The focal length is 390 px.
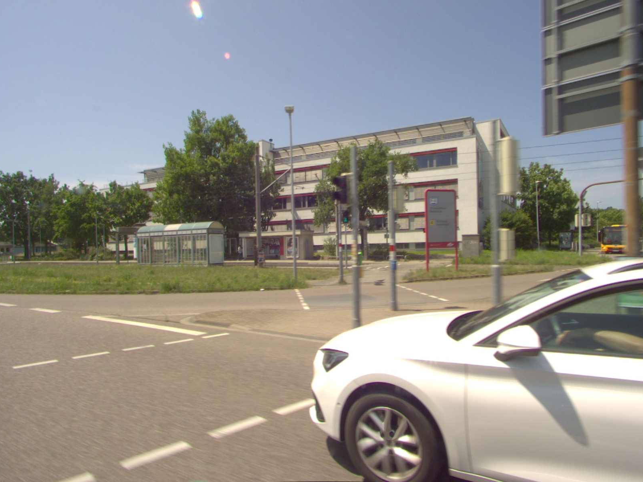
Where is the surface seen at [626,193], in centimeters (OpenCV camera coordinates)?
(544, -81, 701)

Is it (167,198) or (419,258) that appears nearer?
(419,258)

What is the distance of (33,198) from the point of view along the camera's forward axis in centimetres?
6045

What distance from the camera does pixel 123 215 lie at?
51888 millimetres

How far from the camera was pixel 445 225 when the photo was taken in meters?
18.4

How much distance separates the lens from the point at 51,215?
6463 cm

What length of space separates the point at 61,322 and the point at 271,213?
4067 centimetres

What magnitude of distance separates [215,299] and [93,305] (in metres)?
3.56

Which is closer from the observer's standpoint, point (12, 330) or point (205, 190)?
point (12, 330)

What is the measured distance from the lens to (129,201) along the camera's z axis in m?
51.1

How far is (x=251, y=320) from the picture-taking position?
8628 millimetres

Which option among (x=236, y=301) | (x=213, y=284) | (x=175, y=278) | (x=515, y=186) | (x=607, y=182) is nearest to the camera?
(x=515, y=186)

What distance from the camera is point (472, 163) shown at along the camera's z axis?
41.0 metres

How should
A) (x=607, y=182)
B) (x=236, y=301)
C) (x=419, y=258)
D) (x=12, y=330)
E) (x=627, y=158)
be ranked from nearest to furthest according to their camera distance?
(x=627, y=158)
(x=12, y=330)
(x=236, y=301)
(x=607, y=182)
(x=419, y=258)

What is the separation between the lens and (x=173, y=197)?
1897 inches

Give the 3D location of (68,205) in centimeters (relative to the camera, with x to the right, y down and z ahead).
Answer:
(-3391, -452, 5326)

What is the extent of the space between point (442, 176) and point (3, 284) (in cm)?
3776

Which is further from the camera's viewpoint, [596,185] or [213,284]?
[596,185]

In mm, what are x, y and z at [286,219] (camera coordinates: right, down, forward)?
(-4585, -2647, 51814)

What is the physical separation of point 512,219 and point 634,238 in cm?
3562

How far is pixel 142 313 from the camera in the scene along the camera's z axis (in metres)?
10.1

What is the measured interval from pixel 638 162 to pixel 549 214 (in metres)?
39.7

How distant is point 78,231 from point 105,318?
53.3 metres
